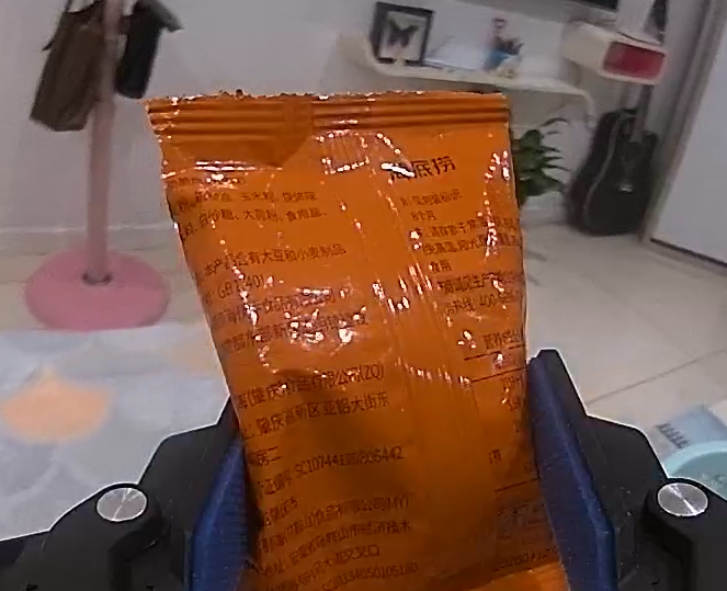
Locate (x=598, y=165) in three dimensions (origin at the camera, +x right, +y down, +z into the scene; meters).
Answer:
(0.935, -0.508, 2.543)

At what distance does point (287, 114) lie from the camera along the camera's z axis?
10.4 cm

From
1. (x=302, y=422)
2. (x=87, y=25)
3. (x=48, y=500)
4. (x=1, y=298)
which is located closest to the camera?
(x=302, y=422)

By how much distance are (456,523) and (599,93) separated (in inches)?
102.40

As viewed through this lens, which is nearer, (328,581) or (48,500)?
(328,581)

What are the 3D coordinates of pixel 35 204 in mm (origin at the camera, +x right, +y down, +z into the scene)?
(-881, -219, 1648)

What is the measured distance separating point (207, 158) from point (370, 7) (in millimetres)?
1861

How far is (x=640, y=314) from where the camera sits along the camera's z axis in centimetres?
217.5

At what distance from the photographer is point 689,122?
241.2 cm

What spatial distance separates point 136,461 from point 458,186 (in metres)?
0.269

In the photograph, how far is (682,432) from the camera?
3.187ft

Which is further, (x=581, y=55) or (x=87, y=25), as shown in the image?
(x=581, y=55)

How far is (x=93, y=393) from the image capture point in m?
0.349

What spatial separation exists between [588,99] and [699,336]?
0.942 metres

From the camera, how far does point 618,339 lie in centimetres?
200.7

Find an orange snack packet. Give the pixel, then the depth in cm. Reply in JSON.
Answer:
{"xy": [352, 316], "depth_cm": 10.0}

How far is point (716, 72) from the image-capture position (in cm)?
227.3

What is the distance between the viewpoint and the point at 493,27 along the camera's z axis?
2023mm
